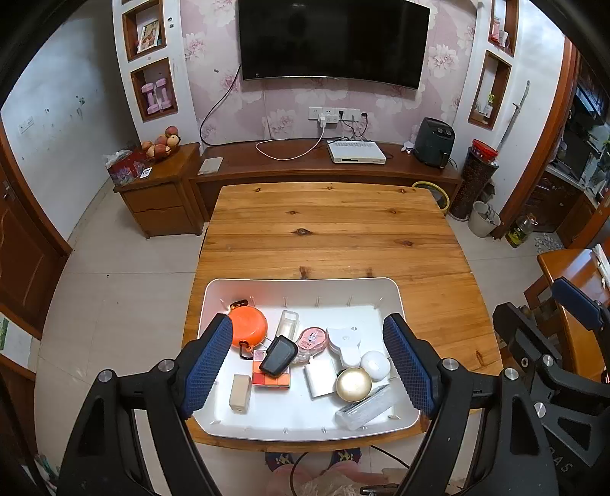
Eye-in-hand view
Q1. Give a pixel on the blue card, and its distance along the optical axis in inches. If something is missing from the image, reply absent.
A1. absent

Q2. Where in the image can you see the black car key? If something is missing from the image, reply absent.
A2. (x=278, y=355)

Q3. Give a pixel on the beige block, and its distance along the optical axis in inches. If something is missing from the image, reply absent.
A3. (x=239, y=393), 11.6 inches

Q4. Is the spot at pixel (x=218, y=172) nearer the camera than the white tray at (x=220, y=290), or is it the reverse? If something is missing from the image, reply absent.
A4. Looks like the white tray at (x=220, y=290).

